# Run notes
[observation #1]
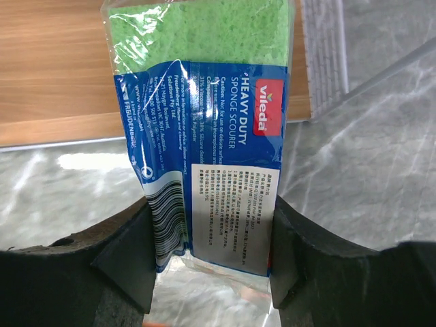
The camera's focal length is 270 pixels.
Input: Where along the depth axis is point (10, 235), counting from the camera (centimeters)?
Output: 25.0cm.
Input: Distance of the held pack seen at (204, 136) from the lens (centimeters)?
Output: 10.2cm.
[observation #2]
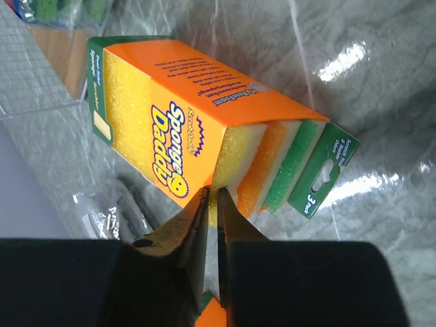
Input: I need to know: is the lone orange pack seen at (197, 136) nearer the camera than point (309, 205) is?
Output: Yep.
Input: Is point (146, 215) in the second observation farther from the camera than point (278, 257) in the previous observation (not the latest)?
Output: Yep.
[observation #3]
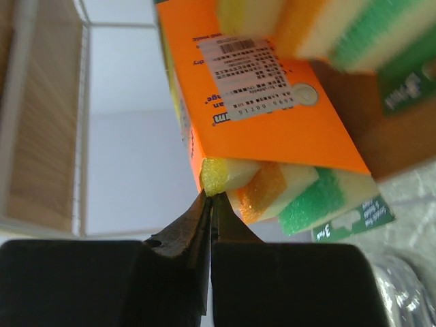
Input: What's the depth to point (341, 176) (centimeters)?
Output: 10.9cm.
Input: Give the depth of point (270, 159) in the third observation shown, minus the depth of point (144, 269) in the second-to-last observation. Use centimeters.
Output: 6.1cm.
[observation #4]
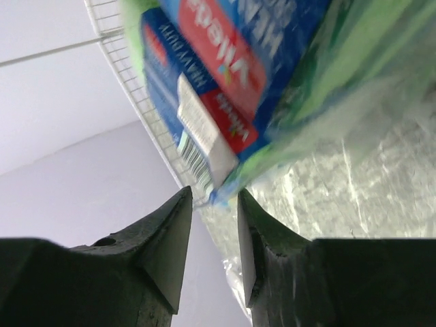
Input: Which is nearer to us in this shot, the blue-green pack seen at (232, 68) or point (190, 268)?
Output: The blue-green pack seen at (232, 68).
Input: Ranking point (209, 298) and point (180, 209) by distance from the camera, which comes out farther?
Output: Point (209, 298).
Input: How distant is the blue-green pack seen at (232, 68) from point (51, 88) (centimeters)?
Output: 43.3cm.
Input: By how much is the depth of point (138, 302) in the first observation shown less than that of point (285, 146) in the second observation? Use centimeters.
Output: 4.8cm.
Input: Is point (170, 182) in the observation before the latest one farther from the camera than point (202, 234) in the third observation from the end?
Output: Yep.
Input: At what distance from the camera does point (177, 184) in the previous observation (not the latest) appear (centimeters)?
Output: 70.5cm.
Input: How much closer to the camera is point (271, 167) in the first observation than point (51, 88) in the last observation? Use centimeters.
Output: 30.8cm.
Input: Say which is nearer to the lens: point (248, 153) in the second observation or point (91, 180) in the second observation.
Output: Point (248, 153) in the second observation.
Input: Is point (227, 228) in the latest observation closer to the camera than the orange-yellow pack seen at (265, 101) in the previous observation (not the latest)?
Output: Nope.
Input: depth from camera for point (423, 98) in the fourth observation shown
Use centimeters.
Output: 11.1cm.
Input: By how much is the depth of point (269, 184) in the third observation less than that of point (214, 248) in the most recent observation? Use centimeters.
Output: 58.0cm.
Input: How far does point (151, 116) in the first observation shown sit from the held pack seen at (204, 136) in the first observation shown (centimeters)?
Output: 2.2cm.
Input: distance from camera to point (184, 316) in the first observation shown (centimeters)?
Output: 24.3cm.
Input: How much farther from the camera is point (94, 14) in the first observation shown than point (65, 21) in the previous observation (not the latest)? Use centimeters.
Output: 3.5cm.
